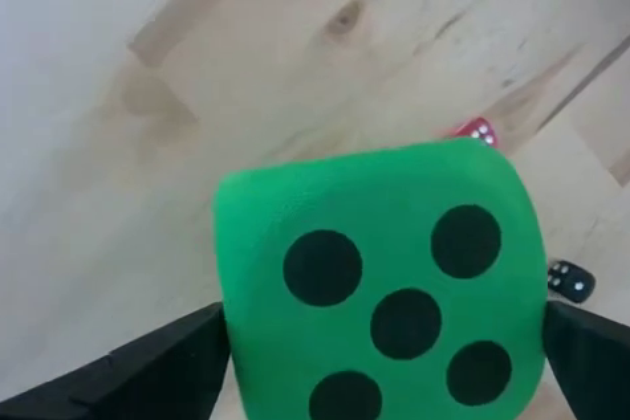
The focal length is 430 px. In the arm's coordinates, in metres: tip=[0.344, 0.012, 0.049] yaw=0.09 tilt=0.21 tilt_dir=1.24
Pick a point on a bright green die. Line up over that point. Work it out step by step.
Bright green die: pixel (378, 312)
Spot straight below the gripper: (389, 317)
Gap right in the image ≈ -0.004 m
Gap up in the image ≈ 0.006 m
Image right, in the arm's axes = (cos(yaw), sin(yaw)) = (cos(0.09), sin(0.09)) = (0.996, 0.090)
Image up, in the arm's axes = (-sin(yaw), cos(yaw)) = (-0.090, 0.996)
Move = gap right × image right + gap up × image up = -0.004 × (0.996, 0.090) + 0.006 × (-0.090, 0.996) = (-0.005, 0.006) m
Target = tip + move = (0.344, 0.012) + (-0.005, 0.006) = (0.339, 0.018) m
Length of the move = √((-0.005)² + 0.006²) = 0.008 m
Lined up before moving (within 0.02 m)? 0.008 < 0.02, so yes
